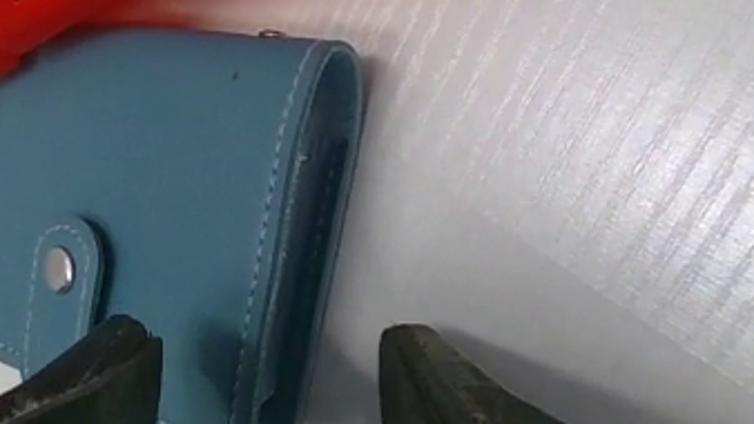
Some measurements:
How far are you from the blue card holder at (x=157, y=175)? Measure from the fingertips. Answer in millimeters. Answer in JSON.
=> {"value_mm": 40}
